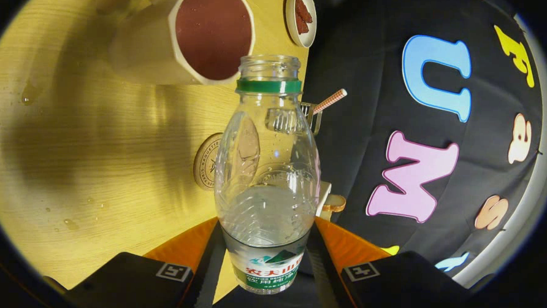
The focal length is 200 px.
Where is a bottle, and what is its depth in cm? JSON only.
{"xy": [267, 165], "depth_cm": 9.3}
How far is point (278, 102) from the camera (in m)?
0.094
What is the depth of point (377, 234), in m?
0.622
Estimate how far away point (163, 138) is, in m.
0.207
